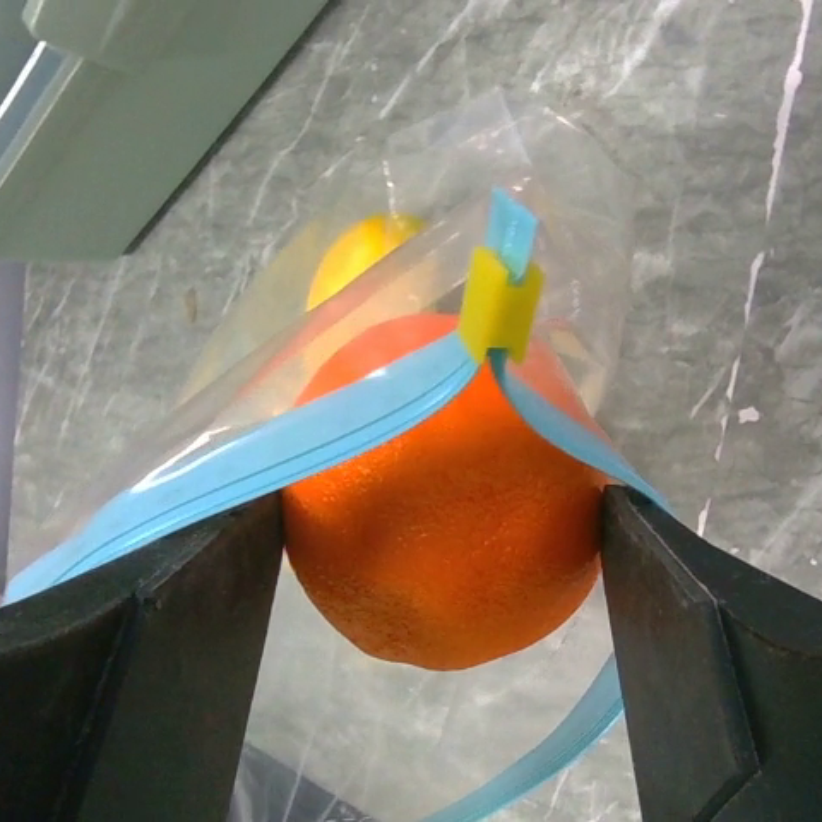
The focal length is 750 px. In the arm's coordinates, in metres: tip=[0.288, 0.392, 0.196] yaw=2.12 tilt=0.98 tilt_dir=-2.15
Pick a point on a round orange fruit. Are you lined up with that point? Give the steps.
Round orange fruit: at (442, 538)
Where the gripper would land if lowered vertically: (445, 500)
Offset right in the image ≈ 0.010 m
Offset up in the image ≈ -0.004 m
Image right, in the arm's axes = (cos(yaw), sin(yaw)) = (cos(2.12), sin(2.12)) = (-0.522, 0.853)
Image up, in the arm's axes = (-sin(yaw), cos(yaw)) = (-0.853, -0.522)
Move = offset right · image right + offset up · image up = 0.010 · (-0.522, 0.853) + (-0.004) · (-0.853, -0.522) = (-0.002, 0.011) m
Goal = tip + move = (0.288, 0.392) + (-0.002, 0.011) = (0.286, 0.403) m
Length of the move = √((-0.002)² + 0.011²) = 0.011 m
Lined up (within 0.02 m)? 0.011 < 0.02, so yes
